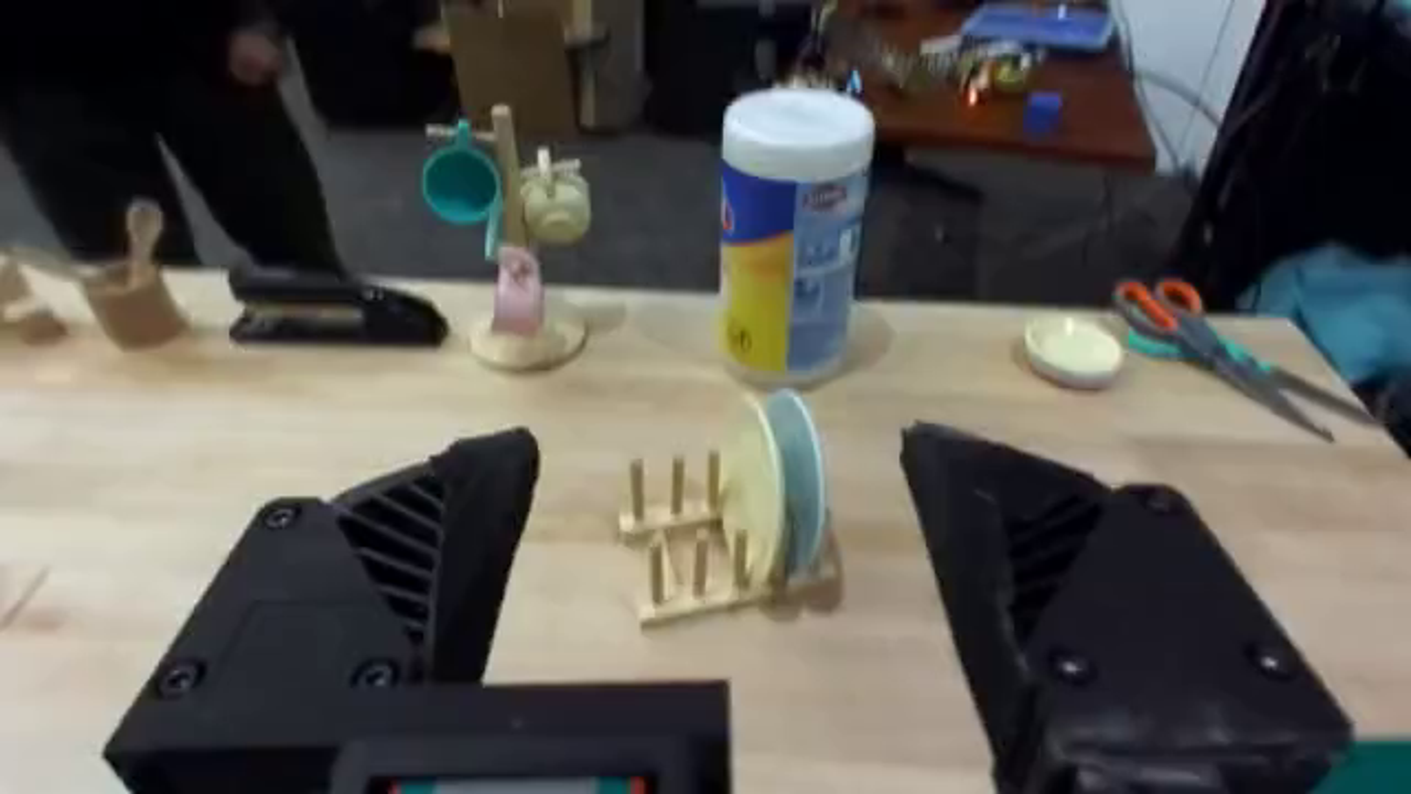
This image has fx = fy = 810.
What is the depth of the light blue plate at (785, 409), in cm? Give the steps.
True size ~ 10.2 cm
Edges: (788, 392), (811, 567)
Size in the image = sqrt((811 - 788)**2 + (567 - 392)**2) = 177 px
Depth = focal length * true size / size in the image = 810 * 10.2 / 177 = 46.7 cm
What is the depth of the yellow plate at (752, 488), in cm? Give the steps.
True size ~ 11.0 cm
Edges: (747, 395), (756, 583)
Size in the image = sqrt((756 - 747)**2 + (583 - 395)**2) = 188 px
Depth = focal length * true size / size in the image = 810 * 11.0 / 188 = 47.4 cm
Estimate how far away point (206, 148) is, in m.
1.425
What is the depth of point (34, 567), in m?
0.520
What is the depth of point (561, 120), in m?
3.254
